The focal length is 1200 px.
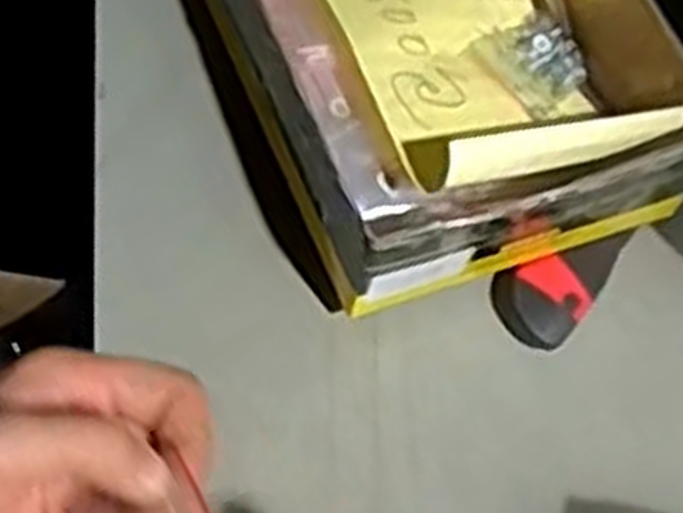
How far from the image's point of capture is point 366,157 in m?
0.585

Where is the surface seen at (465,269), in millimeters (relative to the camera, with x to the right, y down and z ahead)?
(55, 6, 584)

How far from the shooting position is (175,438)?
1.340 feet

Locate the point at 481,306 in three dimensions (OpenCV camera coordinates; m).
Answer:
(0.065, 0.025, 0.614)

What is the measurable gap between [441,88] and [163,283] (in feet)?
0.534

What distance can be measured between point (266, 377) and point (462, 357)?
96mm

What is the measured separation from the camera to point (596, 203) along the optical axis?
573 millimetres

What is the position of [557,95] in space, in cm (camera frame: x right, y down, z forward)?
(10.3, -7.9, 62.9)

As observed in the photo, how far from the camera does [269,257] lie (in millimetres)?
600

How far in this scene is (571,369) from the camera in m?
0.611

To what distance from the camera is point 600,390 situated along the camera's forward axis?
2.009 ft

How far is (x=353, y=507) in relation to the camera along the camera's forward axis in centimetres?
57.1

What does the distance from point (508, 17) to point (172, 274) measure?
220 mm

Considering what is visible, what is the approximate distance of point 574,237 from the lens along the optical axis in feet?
1.985

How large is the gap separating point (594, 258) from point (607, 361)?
51 mm

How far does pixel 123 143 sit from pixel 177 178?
34mm

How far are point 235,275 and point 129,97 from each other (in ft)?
0.359

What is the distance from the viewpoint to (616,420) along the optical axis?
0.610 m
